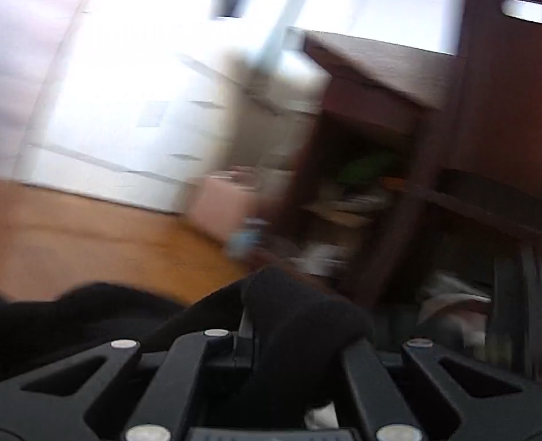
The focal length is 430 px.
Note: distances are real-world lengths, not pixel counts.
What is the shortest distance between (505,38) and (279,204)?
0.884 m

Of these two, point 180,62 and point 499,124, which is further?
point 180,62

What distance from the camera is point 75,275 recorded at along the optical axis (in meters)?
0.810

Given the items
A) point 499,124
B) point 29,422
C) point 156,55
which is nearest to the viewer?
point 29,422

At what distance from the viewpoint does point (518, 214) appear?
912 mm

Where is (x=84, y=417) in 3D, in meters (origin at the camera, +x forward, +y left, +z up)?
(0.063, 0.032, -0.033)

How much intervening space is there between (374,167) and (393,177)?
0.256 feet

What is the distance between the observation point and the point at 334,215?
143.9 centimetres

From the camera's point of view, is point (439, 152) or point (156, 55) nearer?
point (439, 152)

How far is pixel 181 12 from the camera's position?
1.407 meters

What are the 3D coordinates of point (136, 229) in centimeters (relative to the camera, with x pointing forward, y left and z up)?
(133.5, 43.1, -2.8)

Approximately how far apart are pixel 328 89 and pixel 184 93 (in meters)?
0.562

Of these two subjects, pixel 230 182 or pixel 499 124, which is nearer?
pixel 499 124

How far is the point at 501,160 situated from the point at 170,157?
118.7 centimetres

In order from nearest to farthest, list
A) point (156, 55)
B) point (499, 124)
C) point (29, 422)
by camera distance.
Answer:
point (29, 422) < point (499, 124) < point (156, 55)

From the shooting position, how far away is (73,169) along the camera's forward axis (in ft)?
4.384

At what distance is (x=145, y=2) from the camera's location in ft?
4.227

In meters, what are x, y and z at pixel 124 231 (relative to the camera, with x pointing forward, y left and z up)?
(1.263, 0.450, -0.032)

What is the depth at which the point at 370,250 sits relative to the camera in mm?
1339

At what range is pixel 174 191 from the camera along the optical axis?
1.698m

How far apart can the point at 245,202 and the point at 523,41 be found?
1.083 m

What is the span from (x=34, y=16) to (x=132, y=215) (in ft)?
2.527

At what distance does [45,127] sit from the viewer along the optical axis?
1.205m
